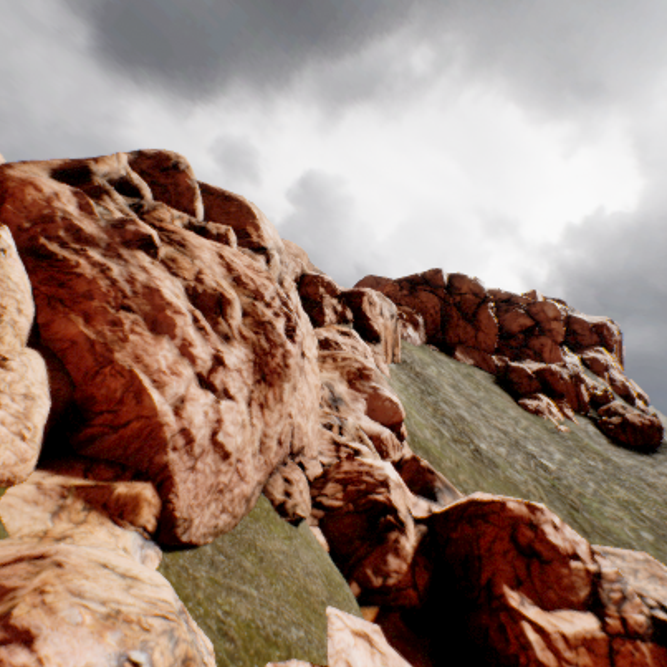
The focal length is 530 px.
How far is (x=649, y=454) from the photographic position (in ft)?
185

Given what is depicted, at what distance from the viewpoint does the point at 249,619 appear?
9333mm

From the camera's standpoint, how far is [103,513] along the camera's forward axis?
8.79 meters

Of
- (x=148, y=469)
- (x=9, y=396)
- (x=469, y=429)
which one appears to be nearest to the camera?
(x=9, y=396)

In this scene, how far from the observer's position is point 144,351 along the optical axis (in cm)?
1050

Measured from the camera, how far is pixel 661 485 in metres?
48.8

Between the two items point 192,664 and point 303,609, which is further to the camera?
point 303,609

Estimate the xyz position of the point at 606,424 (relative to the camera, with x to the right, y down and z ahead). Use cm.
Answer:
(3139, 1037, 5961)

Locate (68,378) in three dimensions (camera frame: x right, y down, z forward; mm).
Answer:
(-4730, 783, 9896)

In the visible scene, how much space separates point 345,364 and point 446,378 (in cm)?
2465

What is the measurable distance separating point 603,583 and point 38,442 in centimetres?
1320

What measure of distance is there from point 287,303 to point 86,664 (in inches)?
409

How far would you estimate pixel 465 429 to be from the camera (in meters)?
41.7

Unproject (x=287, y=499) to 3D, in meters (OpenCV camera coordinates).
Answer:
(-1.04, 3.86, 12.78)

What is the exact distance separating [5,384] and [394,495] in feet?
33.1

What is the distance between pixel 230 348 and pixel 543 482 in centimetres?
3487

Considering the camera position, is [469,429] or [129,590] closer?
[129,590]

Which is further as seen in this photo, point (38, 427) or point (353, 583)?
point (353, 583)

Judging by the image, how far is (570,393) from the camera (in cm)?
6240

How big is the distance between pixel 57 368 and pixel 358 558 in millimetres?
8219

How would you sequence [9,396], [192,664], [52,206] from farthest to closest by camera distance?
[52,206]
[9,396]
[192,664]

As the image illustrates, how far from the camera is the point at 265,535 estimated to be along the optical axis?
11313mm

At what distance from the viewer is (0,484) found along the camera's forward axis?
26.6 ft
